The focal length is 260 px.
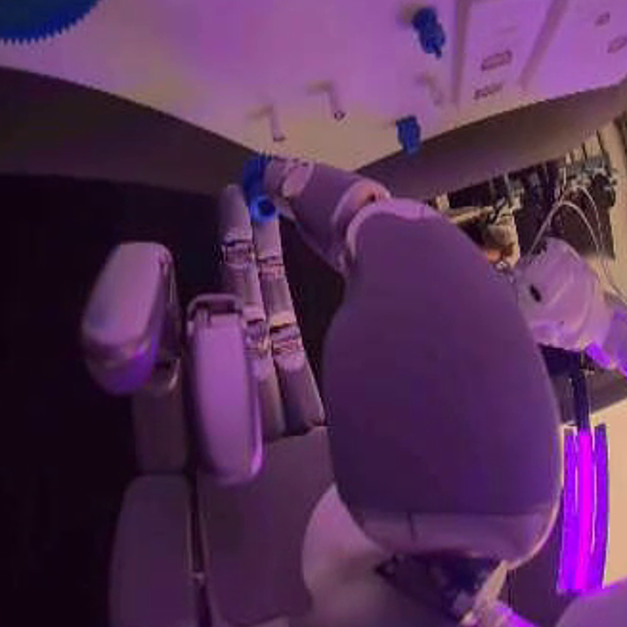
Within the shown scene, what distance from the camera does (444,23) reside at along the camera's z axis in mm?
92

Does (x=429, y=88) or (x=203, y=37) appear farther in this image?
(x=429, y=88)

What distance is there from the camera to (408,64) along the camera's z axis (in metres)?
0.12

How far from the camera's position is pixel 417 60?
12.1 centimetres

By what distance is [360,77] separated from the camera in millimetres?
133

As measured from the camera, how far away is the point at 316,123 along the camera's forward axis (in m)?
0.17

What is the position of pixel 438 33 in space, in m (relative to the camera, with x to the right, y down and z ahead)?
(0.062, -0.112, 0.088)

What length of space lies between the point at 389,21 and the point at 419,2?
0.71 inches

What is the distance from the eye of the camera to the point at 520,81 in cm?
13.2

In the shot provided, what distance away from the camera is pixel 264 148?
0.19m

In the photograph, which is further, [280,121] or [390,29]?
[280,121]

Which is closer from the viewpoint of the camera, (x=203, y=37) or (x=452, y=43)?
(x=203, y=37)

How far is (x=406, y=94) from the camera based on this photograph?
0.16 meters

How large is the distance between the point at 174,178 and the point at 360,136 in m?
0.17

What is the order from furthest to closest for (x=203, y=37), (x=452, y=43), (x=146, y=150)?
(x=146, y=150) → (x=452, y=43) → (x=203, y=37)

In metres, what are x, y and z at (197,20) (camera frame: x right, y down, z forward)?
(-0.049, -0.093, 0.071)

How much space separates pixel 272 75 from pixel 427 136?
19.1 centimetres

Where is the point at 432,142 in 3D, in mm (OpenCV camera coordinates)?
(136, -155, 246)

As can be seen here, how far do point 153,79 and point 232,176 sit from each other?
0.14 metres

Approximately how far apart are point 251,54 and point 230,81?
1.9 centimetres

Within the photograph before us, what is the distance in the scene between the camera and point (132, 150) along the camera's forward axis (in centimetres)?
13.9

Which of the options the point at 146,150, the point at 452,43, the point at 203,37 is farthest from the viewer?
the point at 146,150

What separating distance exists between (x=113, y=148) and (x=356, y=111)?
17.7 cm
